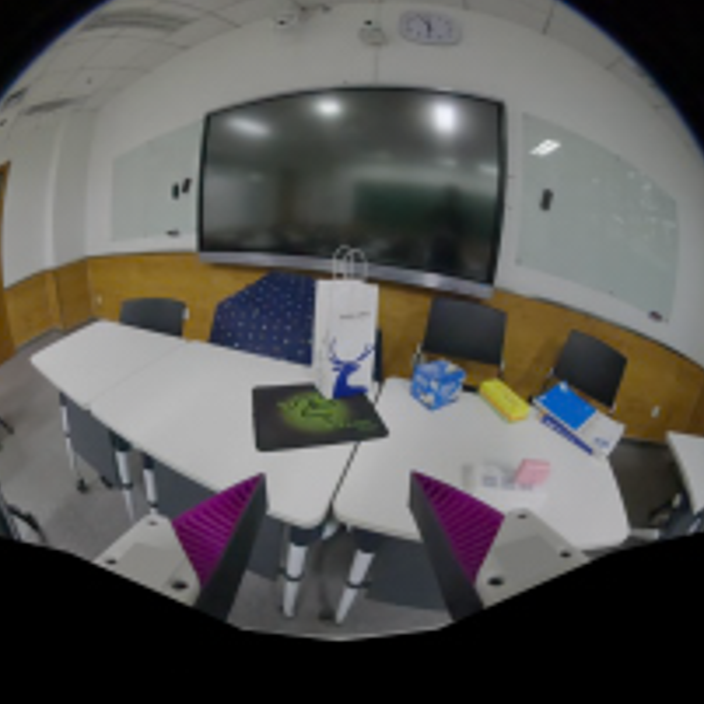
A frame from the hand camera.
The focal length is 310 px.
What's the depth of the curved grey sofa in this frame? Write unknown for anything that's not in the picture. unknown
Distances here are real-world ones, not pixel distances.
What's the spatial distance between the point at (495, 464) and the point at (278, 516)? 46.8 cm.
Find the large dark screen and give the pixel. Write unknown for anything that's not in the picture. (352, 183)
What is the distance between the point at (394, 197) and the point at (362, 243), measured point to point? 31.5 cm.
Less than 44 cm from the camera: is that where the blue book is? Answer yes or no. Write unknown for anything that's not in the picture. No.
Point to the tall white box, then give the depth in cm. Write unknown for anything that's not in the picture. (344, 334), 72.3 cm
